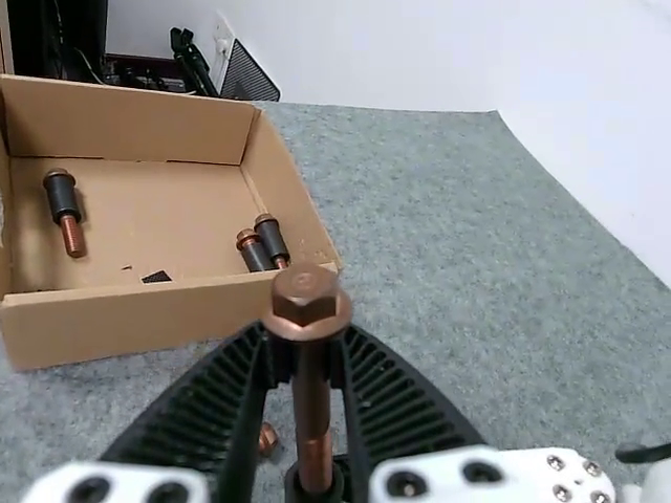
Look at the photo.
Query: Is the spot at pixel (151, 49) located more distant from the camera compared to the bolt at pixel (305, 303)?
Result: yes
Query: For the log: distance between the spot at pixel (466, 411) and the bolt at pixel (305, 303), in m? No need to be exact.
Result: Close to 0.27 metres.
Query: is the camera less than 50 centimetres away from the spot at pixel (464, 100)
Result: no
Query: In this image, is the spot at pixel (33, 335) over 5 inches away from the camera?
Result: yes
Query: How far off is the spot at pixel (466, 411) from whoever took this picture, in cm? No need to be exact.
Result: It's about 34 centimetres away.
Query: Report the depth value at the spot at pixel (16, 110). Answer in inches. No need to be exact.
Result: I'd say 12 inches.
